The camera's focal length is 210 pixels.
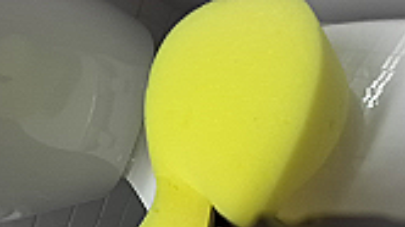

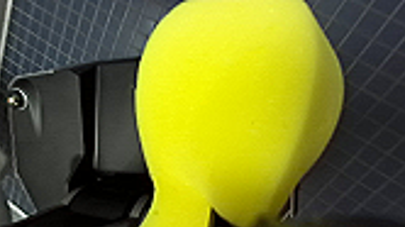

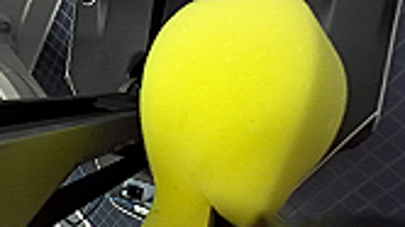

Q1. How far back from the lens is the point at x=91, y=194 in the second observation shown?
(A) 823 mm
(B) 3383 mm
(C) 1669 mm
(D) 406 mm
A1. D

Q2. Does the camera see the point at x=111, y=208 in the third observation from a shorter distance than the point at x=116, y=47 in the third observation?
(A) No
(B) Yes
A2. A

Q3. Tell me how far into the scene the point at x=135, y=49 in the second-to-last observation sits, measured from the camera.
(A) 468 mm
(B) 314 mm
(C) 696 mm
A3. C

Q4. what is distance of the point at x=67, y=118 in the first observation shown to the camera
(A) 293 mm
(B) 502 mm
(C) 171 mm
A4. A

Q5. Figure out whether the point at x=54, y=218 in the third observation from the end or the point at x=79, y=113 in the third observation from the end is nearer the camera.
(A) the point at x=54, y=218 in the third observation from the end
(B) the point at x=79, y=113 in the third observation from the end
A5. B

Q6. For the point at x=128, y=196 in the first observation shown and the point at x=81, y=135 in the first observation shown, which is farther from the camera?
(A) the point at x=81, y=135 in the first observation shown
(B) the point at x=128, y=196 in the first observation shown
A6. B

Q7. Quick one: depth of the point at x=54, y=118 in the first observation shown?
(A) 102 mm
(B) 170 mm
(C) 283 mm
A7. C

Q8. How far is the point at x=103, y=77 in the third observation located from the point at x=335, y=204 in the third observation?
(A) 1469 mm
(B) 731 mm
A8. B

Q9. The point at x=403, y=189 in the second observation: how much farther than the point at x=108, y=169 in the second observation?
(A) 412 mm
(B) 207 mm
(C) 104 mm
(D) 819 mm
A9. C

